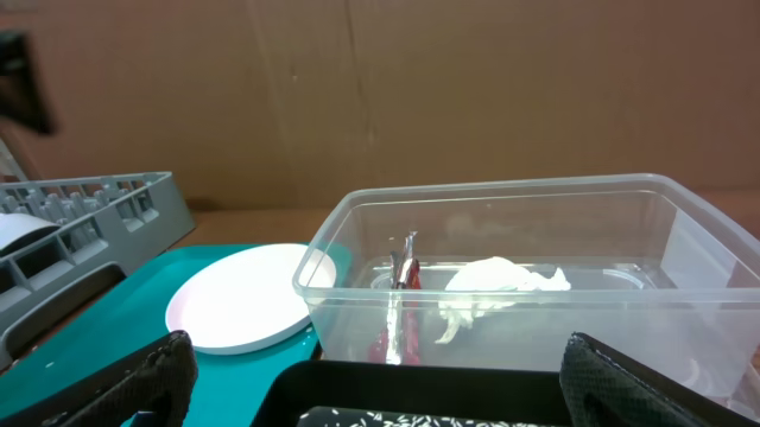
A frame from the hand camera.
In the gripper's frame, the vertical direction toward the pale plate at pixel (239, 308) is down.
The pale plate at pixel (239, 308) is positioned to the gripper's left.
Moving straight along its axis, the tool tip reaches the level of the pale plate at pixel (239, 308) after 26cm.
